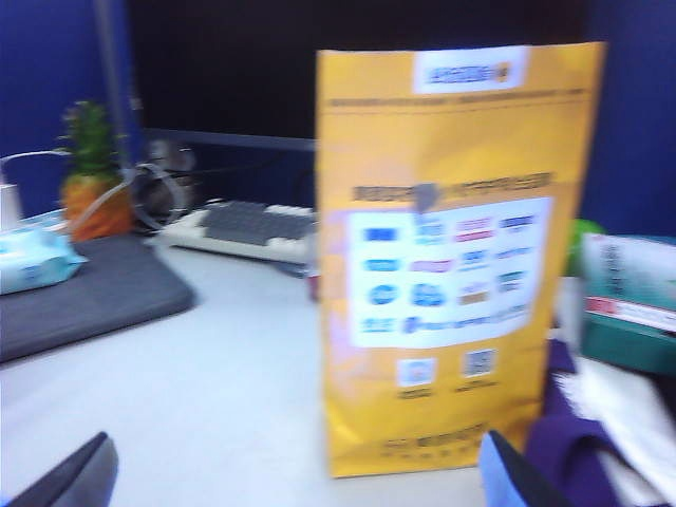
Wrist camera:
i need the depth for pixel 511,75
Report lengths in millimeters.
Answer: 240 millimeters
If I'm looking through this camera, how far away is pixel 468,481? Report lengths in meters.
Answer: 0.339 meters
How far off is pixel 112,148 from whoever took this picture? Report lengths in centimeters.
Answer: 76.6 centimeters
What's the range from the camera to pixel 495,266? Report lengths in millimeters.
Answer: 282 millimeters
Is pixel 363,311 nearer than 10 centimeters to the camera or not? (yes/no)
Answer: No
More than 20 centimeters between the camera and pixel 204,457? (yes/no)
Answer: Yes
